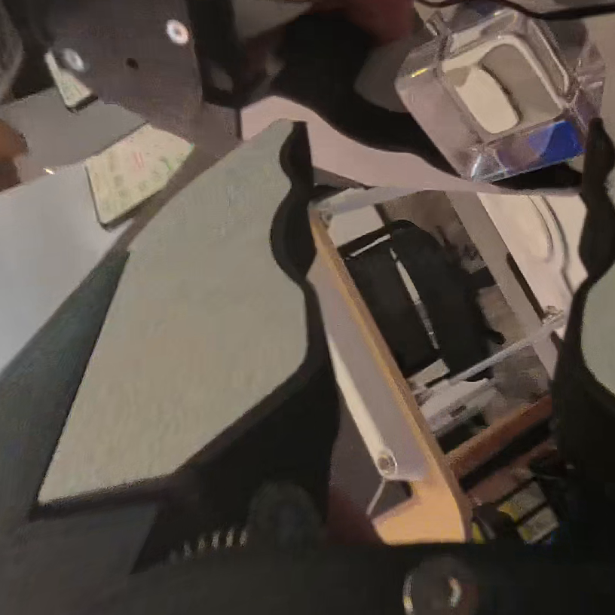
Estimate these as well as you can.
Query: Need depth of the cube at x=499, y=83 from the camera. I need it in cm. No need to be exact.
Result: ~12 cm
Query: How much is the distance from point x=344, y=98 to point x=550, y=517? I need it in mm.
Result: ~2625 mm
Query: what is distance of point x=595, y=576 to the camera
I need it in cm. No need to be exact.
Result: ~5 cm
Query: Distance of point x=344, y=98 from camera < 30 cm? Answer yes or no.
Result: yes
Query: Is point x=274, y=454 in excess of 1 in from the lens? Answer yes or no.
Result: yes
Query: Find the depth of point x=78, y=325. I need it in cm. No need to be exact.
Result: ~9 cm
